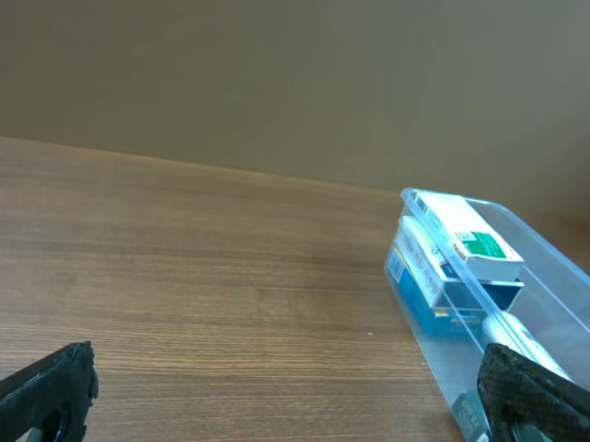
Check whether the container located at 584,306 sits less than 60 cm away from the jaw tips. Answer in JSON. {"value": true}
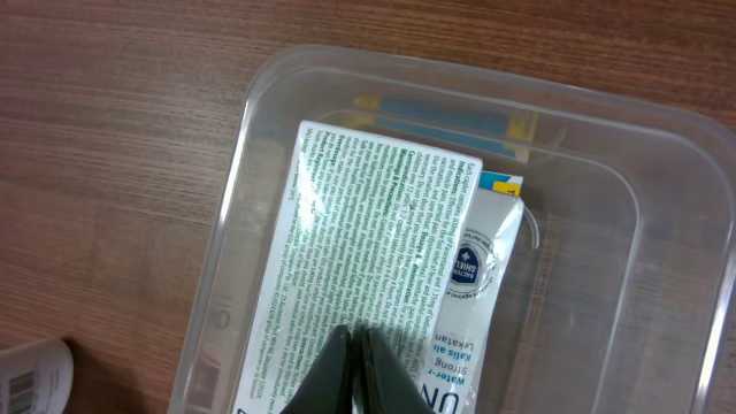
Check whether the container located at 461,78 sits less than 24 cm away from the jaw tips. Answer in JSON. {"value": true}
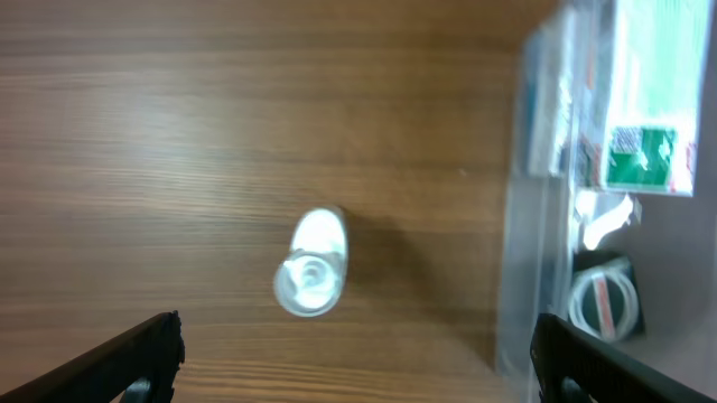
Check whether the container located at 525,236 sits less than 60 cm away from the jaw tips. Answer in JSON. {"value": true}
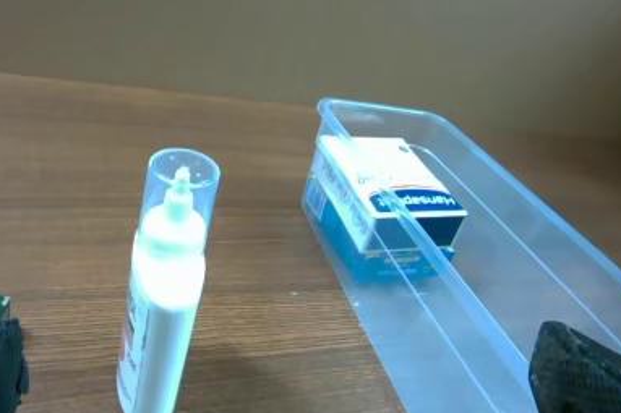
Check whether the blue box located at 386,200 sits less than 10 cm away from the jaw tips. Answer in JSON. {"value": false}
